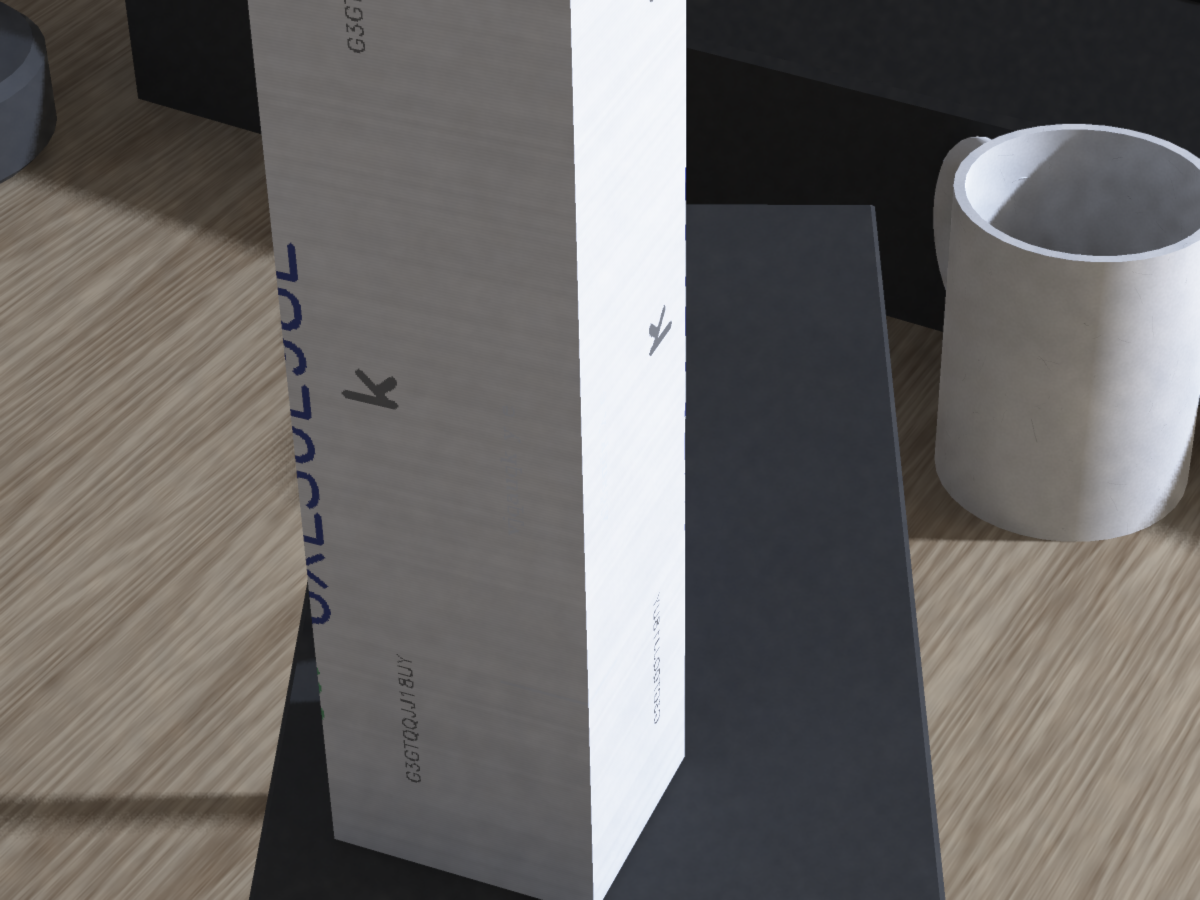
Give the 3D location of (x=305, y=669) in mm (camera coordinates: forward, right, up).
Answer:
(468, -51, -38)

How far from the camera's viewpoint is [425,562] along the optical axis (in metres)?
0.390

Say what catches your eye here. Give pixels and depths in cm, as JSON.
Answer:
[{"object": "mug", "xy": [1067, 332], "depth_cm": 70.4}]

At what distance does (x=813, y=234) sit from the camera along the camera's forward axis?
22.86 inches

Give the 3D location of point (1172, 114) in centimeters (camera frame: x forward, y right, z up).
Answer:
(92.8, 19.6, 11.5)

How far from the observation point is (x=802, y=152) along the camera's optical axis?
819 mm

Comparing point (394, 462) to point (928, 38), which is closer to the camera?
point (394, 462)

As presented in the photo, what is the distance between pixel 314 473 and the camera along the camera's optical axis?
0.389 meters

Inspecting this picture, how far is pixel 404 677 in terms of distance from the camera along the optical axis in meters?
0.406

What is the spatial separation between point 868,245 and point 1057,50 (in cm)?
41.7

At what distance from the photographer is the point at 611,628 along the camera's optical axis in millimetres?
396

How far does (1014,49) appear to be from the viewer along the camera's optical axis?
96.8 centimetres

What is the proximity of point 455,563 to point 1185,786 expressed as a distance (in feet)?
1.079

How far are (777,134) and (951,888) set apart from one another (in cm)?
27.1

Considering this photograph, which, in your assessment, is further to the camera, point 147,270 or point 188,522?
point 147,270

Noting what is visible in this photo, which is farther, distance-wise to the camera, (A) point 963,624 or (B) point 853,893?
(A) point 963,624

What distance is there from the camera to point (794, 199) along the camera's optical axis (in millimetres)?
830

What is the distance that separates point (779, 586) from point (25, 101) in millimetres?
494
